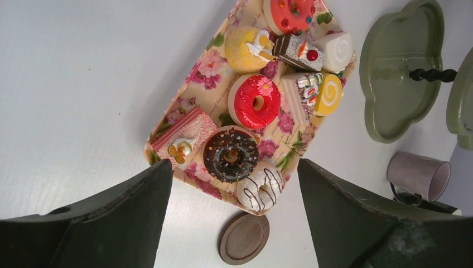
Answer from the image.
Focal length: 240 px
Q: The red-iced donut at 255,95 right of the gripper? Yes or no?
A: yes
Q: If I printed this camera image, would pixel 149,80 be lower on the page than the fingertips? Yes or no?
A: No.
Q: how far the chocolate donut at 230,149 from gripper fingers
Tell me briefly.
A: 125 mm from the fingertips.
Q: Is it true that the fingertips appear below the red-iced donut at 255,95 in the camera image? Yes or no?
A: Yes.
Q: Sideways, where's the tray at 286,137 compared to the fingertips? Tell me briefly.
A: 75 mm right, more or less.
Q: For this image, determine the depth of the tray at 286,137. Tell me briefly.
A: Around 359 mm.
